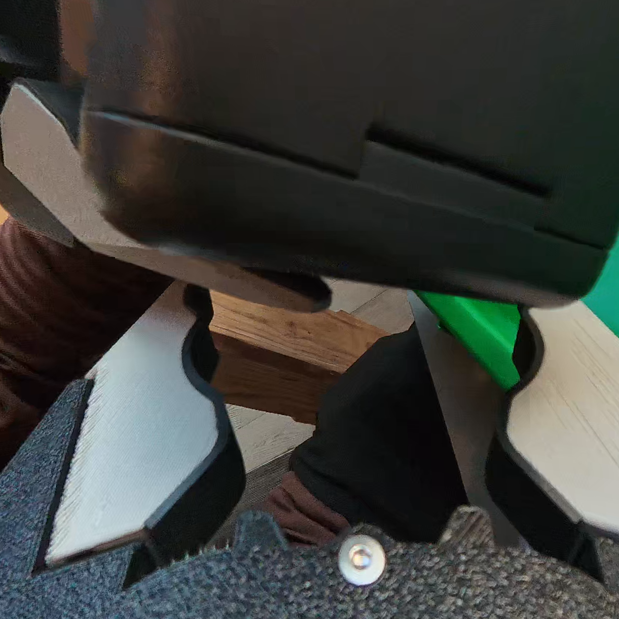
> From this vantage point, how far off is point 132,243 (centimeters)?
Point 132,243 sits about 8.6 centimeters away.
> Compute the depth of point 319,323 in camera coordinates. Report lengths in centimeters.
Estimated at 81.2 centimeters.
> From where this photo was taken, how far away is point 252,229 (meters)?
It's roughly 0.043 meters from the lens.
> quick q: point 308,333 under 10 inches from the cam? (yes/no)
no
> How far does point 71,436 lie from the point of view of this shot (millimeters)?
About 79 millimeters.
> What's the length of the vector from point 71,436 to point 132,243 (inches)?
Roughly 1.4 inches.
